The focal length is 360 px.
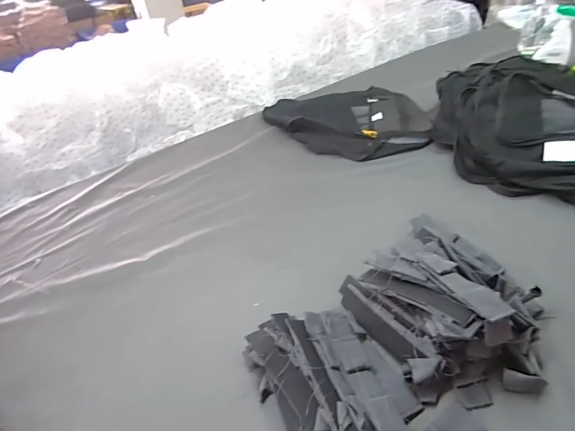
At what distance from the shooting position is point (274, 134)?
3.930ft

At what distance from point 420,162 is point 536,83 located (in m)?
0.449

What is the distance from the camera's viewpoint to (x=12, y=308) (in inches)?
29.73

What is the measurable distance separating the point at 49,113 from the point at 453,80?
5.946 ft

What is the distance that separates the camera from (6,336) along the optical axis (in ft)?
2.287

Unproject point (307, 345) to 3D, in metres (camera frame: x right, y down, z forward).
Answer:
(0.030, 0.200, 0.557)

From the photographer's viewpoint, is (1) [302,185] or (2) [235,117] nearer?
(1) [302,185]

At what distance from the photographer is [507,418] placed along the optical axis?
49.7cm

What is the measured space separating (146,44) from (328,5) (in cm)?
111.2

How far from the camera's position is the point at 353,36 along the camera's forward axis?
5.404 feet

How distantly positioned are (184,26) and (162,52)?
195 mm

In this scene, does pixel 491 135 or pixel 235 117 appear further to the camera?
pixel 235 117

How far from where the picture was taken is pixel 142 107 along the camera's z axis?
1.747 meters

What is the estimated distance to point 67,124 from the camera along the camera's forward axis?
71.13 inches

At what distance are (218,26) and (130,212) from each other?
159.1 centimetres

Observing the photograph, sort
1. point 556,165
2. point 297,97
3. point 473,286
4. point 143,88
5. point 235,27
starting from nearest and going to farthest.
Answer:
point 473,286, point 556,165, point 297,97, point 143,88, point 235,27

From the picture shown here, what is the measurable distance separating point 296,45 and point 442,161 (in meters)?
0.911

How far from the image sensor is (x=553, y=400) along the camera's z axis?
19.80 inches

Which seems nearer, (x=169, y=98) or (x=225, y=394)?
(x=225, y=394)

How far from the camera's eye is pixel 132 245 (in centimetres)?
90.3

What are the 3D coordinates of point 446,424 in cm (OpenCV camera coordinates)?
(21.5, 28.3, 48.7)

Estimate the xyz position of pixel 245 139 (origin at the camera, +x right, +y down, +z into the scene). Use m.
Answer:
(-0.137, -0.248, 1.181)

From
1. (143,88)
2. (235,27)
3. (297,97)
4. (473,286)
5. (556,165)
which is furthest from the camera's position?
(235,27)
